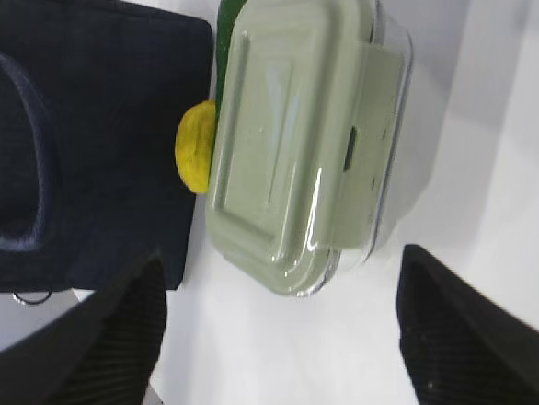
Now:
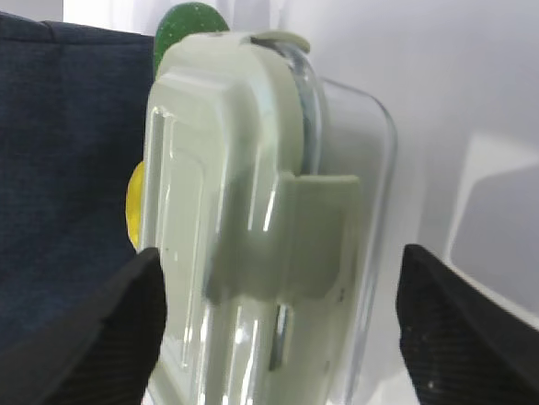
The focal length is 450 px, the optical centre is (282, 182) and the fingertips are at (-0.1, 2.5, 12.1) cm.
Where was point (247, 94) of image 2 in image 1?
out of view
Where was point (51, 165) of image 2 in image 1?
[115, 109]
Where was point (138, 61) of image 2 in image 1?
[181, 34]
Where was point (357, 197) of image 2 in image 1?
[398, 66]
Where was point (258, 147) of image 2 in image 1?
[344, 27]
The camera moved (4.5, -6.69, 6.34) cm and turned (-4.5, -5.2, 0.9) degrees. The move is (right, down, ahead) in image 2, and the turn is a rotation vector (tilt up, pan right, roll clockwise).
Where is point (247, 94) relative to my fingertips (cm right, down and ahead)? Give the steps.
Match in image 1: out of view, so can't triangulate
Depth by eye ≈ 11.1 cm
Right of the camera = (x − centre x) × depth ÷ focal length = (247 − 282) × 11.1 ÷ 450 = -0.9 cm
Down from the camera = (y − centre y) × depth ÷ focal length = (94 − 182) × 11.1 ÷ 450 = -2.2 cm
Offset = (right, down, depth) − fingertips = (-0.9, -2.2, 11.1) − (-0.1, 2.5, 12.1) = (-0.8, -4.7, -1.0) cm
Would closing now pinch that exact spot? no
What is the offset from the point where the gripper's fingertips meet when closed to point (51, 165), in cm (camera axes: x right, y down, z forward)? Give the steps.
Match in image 1: (115, 109)
Lens distortion: small
With the camera's turn undone = (115, 109) rotated by (4.5, 5.2, -0.9) degrees = (157, 77)
Shift in x = 157 − 51 = 106 px
Pixels from centre = 157 − 282 = -125 px
Depth = (focal length × move right − pixels from centre × move ahead) ÷ shift = (450 × 4.5 − (-125) × 6.34) ÷ 106 = (2025 − (-792.5)) ÷ 106 = 2817.5 ÷ 106 = 26.6 cm
Right of the camera = (x − centre x) × depth ÷ focal length = (51 − 282) × 26.6 ÷ 450 = -13.7 cm
Down from the camera = (y − centre y) × depth ÷ focal length = (165 − 182) × 26.6 ÷ 450 = -1.0 cm
Offset = (right, down, depth) − fingertips = (-13.7, -1.0, 26.6) − (-0.1, 2.5, 12.1) = (-13.6, -3.5, 14.5) cm
Would closing now pinch that exact spot? no
